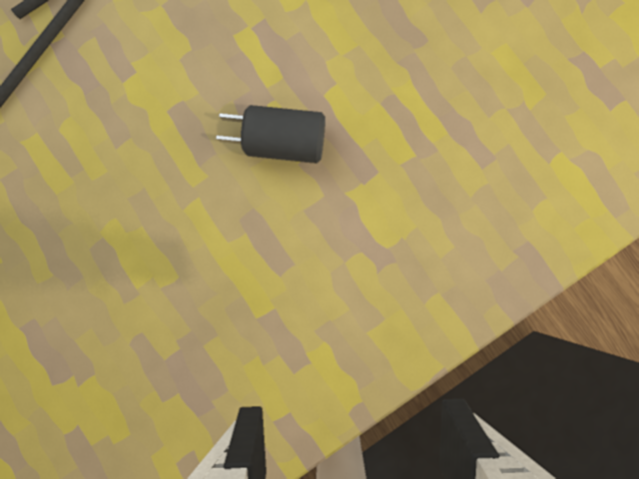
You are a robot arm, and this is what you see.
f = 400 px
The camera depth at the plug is 21 centimetres.
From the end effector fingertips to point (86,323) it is 20 centimetres.
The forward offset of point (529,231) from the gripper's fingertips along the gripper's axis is 13 centimetres.
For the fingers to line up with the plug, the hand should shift 3 centimetres to the left.
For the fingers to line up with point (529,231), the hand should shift 11 centimetres to the right.
